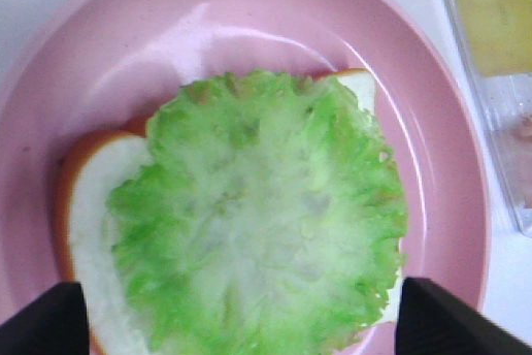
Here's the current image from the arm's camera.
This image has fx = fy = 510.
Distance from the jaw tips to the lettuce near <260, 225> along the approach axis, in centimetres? ~5.7cm
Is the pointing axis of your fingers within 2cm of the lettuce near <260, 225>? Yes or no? yes
